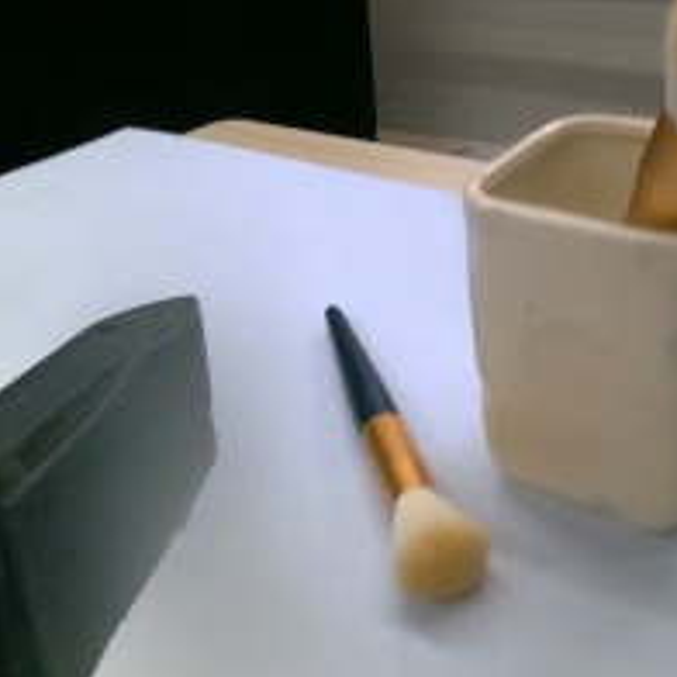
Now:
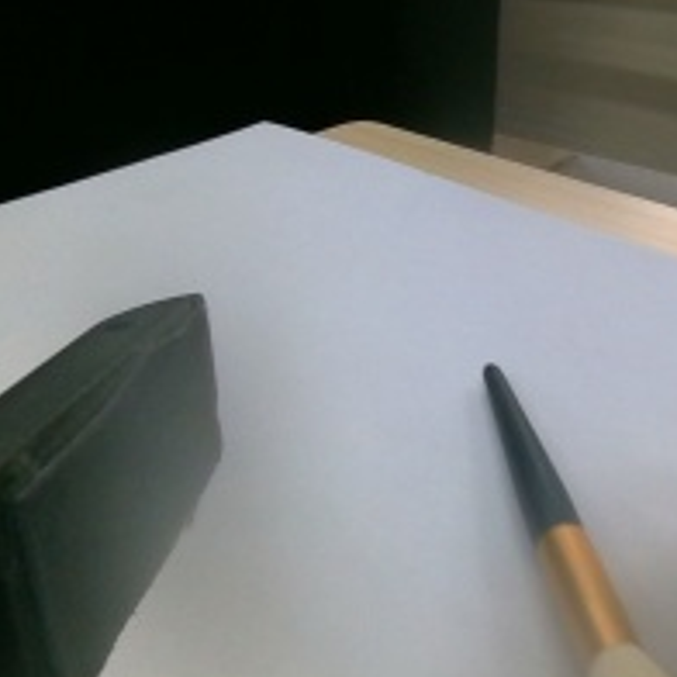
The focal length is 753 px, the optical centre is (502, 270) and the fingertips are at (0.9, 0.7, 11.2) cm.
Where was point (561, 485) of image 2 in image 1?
[384, 388]
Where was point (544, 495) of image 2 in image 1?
[368, 397]
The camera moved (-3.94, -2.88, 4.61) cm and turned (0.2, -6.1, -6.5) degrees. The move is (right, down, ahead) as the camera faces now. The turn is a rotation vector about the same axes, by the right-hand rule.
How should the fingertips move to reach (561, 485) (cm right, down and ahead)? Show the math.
Match in image 1: (384, 388)
Lens distortion: small
Corrected for the turn = (384, 388) rotated by (-0.2, 6.1, 6.5) degrees = (452, 380)
Disparity in x = 452 - 561 = -109 px
Pixels from centre = 452 - 502 = -50 px
Depth = (focal length × move right - pixels from centre × move ahead) / disparity = (753 × (-3.94) - (-50) × 4.61) / (-109) = (-2966.82 - (-230.5)) / (-109) = -2736.32 / (-109) = 25.1 cm
Right of the camera = (x - centre x) × depth / focal length = (561 - 502) × 25.1 / 753 = 2.0 cm
Down from the camera = (y - centre y) × depth / focal length = (485 - 270) × 25.1 / 753 = 7.2 cm
Offset = (right, down, depth) - fingertips = (2.0, 7.2, 25.1) - (0.9, 0.7, 11.2) = (1.1, 6.5, 13.9) cm
If I closed now, would that point be between the fingertips? no
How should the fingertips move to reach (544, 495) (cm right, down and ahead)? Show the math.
Match in image 1: (368, 397)
Lens distortion: small
Corrected for the turn = (368, 397) rotated by (-0.2, 6.1, 6.5) degrees = (436, 387)
Disparity in x = 436 - 544 = -108 px
Pixels from centre = 436 - 502 = -66 px
Depth = (focal length × move right - pixels from centre × move ahead) / disparity = (753 × (-3.94) - (-66) × 4.61) / (-108) = (-2966.82 - (-304.26)) / (-108) = -2662.56 / (-108) = 24.7 cm
Right of the camera = (x - centre x) × depth / focal length = (544 - 502) × 24.7 / 753 = 1.4 cm
Down from the camera = (y - centre y) × depth / focal length = (495 - 270) × 24.7 / 753 = 7.4 cm
Offset = (right, down, depth) - fingertips = (1.4, 7.4, 24.7) - (0.9, 0.7, 11.2) = (0.5, 6.7, 13.5) cm
If I closed now, would that point be between the fingertips? no
